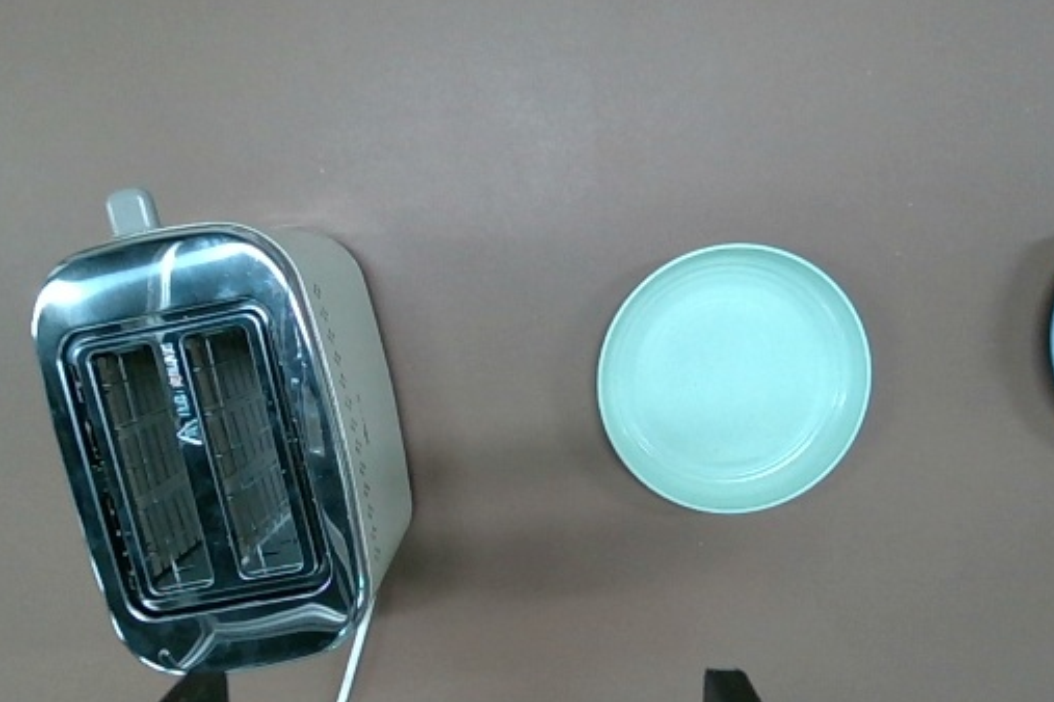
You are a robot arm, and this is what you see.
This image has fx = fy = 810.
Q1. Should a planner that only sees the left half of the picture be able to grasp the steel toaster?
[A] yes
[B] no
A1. A

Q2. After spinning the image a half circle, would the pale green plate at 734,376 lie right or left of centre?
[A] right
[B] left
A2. B

